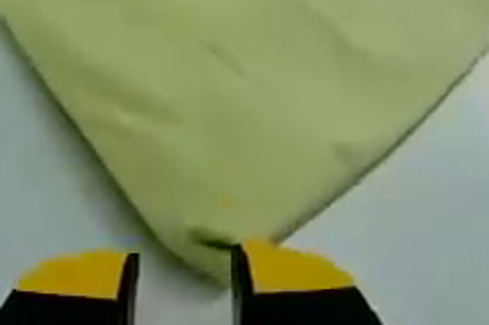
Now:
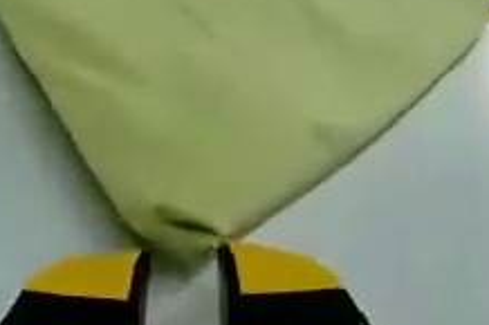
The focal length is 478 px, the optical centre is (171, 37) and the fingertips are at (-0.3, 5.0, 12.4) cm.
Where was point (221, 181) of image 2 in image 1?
[248, 202]
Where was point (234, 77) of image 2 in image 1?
[257, 106]
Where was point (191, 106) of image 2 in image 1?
[219, 137]
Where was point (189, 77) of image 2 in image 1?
[217, 110]
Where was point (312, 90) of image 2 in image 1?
[332, 111]
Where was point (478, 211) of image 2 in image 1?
out of view
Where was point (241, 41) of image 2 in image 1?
[262, 70]
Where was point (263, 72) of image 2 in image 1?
[284, 98]
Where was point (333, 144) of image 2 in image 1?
[350, 159]
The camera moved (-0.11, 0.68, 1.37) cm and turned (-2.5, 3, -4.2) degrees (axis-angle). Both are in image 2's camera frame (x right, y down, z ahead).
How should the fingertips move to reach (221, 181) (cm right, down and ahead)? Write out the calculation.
Same point in image 1: (248, 202)
Lens distortion: too large to triangulate
Depth ≈ 14.6 cm
Right of the camera ≈ 1.6 cm
Down from the camera ≈ 4.6 cm
From the fingertips = (right, down, depth) - fingertips = (1.6, 4.6, 14.6) - (-0.3, 5.0, 12.4) = (1.9, -0.4, 2.2) cm
If I closed now, would that point be between the fingertips? no
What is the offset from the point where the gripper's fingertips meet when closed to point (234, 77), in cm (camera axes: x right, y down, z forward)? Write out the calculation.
Same point in image 1: (257, 106)
Lens distortion: too large to triangulate
Depth ≈ 18.3 cm
Right of the camera = (x - centre x) · depth / focal length = (234 - 171) · 18.3 / 478 = 2.4 cm
Down from the camera = (y - centre y) · depth / focal length = (77 - 37) · 18.3 / 478 = 1.5 cm
From the fingertips = (right, down, depth) - fingertips = (2.4, 1.5, 18.3) - (-0.3, 5.0, 12.4) = (2.7, -3.5, 5.9) cm
If I closed now, would that point be between the fingertips? no
